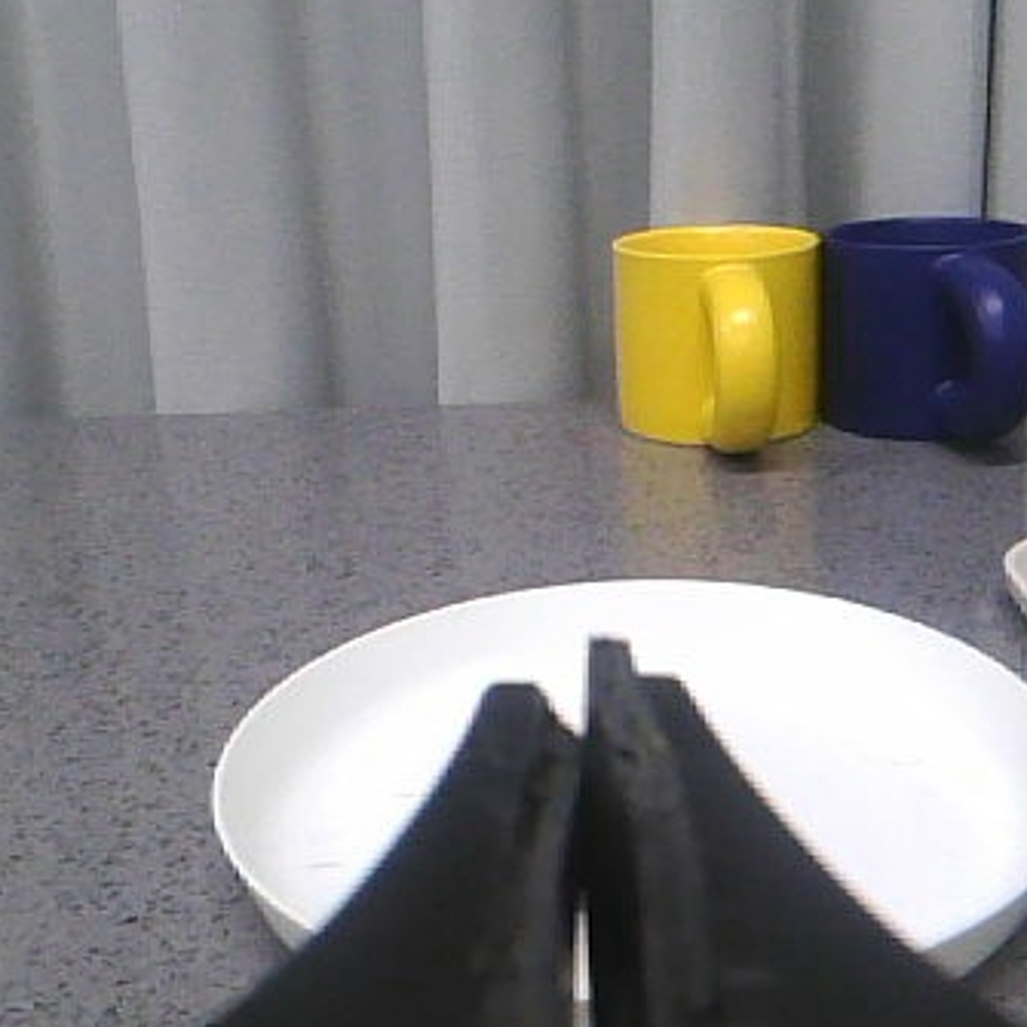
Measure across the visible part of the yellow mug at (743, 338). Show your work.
True size ≈ 8.5 cm
Edges: (617, 338), (817, 338)
Size in pixels = 817 - 617 = 200 px
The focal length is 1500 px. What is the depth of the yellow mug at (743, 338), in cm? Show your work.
Depth = focal length × true size / size in pixels = 1500 × 8.5 / 200 = 63.8 cm
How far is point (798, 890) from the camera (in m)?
0.085
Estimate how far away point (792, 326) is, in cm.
62.8
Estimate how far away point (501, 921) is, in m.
0.082
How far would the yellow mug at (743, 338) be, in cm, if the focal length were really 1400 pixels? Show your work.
Depth = focal length × true size / size in pixels = 1400 × 8.5 / 200 = 59.5 cm
